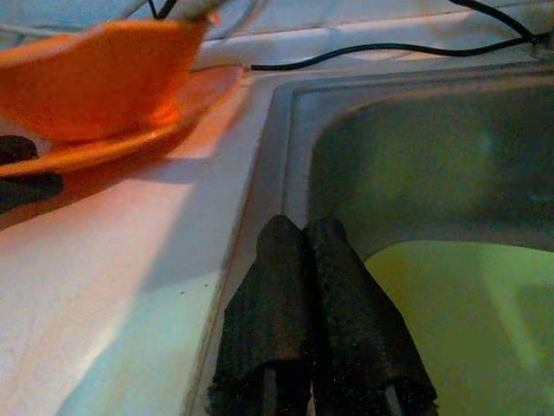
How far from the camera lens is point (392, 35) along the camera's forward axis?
1.133 ft

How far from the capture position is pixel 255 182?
0.195 metres

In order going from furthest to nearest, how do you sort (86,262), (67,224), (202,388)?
(67,224)
(86,262)
(202,388)

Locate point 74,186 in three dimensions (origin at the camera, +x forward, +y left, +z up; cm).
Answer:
(21.3, 12.5, 1.0)

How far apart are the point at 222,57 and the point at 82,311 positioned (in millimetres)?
304

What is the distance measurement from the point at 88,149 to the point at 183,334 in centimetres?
12.9

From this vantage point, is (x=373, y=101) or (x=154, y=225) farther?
(x=373, y=101)

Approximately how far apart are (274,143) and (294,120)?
0.038 metres

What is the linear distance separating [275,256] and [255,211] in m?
0.099

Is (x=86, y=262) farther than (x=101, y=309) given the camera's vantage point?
Yes

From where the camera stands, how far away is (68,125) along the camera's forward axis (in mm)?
189

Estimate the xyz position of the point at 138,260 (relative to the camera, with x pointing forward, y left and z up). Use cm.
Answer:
(15.5, 6.2, -2.5)

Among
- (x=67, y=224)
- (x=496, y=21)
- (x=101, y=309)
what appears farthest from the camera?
(x=496, y=21)

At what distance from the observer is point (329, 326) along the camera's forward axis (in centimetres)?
6.2

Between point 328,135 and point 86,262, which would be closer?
point 86,262

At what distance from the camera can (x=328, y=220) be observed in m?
0.093

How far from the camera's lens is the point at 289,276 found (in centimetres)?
6.9

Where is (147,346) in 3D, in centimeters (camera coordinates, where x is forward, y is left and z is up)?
(11.8, 4.4, -4.8)

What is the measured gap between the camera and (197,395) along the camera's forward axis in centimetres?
10.1

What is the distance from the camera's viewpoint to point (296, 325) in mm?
59

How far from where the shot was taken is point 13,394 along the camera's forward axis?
0.109 meters

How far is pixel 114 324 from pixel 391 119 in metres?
0.248

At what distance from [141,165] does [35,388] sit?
146 mm
